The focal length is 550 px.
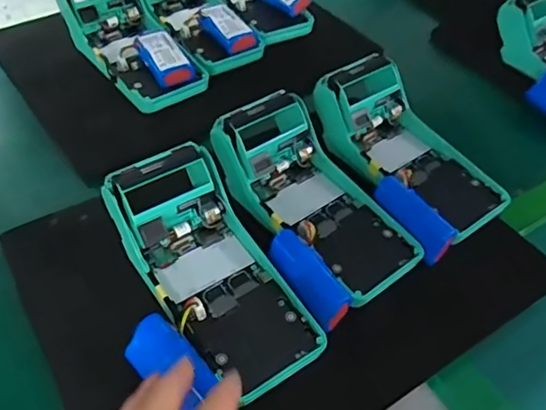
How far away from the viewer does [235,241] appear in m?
0.397

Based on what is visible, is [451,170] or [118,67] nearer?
[451,170]

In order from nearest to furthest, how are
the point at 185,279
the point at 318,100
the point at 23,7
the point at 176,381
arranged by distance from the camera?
the point at 176,381 < the point at 185,279 < the point at 318,100 < the point at 23,7

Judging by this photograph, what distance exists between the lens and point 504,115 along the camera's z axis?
55.8cm

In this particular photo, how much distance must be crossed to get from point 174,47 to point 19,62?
0.544 ft

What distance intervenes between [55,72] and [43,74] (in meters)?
0.011

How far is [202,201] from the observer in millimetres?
385

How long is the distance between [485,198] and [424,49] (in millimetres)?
263

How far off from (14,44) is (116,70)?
129 millimetres

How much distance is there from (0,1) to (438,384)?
616mm

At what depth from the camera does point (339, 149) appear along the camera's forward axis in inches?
18.25

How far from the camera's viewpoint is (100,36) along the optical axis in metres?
0.550

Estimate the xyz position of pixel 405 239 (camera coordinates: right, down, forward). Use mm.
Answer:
(98, 26, 402)

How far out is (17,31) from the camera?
22.56 inches

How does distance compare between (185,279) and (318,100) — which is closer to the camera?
(185,279)

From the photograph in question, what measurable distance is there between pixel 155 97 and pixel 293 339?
25.6cm

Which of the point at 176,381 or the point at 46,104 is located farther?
the point at 46,104

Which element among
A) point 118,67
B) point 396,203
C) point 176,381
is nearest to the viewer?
point 176,381

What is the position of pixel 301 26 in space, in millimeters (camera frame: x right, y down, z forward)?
(31, -192, 589)

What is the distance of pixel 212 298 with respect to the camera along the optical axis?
0.364m

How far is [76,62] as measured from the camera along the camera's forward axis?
550 millimetres

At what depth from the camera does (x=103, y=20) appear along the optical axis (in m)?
0.538

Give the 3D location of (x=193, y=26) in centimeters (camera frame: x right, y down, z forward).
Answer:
(-8.2, -18.3, 56.2)
